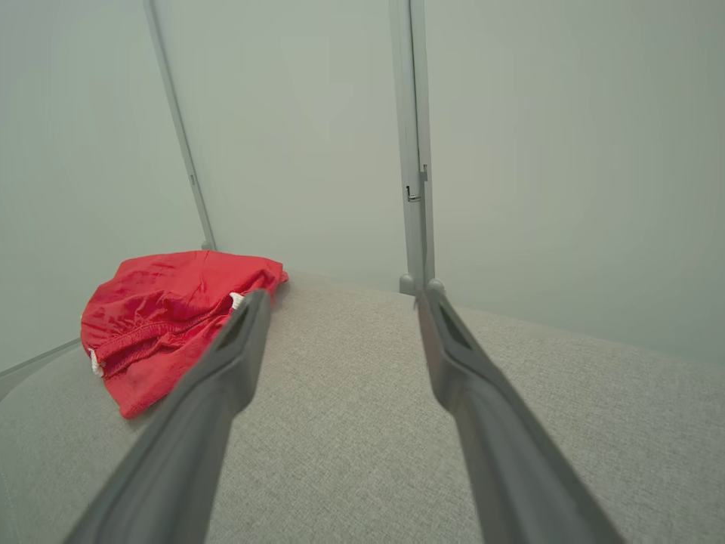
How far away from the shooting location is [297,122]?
87.1 centimetres

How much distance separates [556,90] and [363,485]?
1.901 ft

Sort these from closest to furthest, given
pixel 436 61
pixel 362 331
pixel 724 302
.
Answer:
1. pixel 362 331
2. pixel 724 302
3. pixel 436 61

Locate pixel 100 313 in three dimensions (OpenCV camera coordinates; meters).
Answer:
(-0.297, 0.047, 0.398)

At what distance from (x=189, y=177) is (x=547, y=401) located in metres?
1.25

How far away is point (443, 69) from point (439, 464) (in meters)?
0.62

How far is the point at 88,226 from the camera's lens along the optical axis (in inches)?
39.69

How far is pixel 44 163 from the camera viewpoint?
90.1cm

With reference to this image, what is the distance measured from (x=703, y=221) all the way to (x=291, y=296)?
1.806ft

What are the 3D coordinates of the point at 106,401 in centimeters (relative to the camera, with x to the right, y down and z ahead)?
(-26.3, 13.4, 36.0)

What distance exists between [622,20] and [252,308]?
2.028ft

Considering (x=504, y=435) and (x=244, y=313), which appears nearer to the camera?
(x=504, y=435)

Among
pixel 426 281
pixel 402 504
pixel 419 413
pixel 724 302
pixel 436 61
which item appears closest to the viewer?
pixel 402 504

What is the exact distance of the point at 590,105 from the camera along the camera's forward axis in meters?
0.54

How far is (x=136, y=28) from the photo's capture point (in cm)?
101.1

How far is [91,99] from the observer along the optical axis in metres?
0.96

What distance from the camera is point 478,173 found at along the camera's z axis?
2.189 feet

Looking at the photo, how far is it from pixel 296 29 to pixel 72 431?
823 mm

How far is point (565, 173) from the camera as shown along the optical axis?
1.916 ft

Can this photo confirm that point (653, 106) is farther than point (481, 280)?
No

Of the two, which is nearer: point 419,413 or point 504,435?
point 504,435

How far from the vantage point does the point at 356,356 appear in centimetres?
37.0

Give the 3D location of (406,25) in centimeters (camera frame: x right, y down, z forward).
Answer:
(7.8, -43.0, 64.8)
